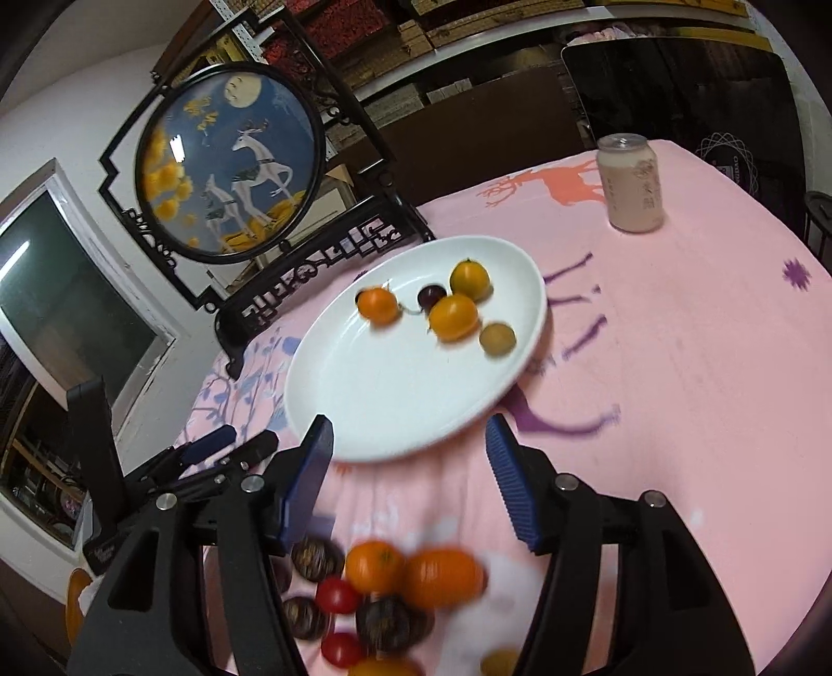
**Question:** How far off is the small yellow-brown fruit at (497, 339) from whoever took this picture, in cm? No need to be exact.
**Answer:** It's 22 cm away.

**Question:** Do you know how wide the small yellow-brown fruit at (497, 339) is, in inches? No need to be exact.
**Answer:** I'd put it at 1 in.

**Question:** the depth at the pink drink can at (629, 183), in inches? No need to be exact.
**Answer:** I'd estimate 8 in.

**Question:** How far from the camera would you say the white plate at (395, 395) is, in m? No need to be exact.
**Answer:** I'd say 0.26 m.

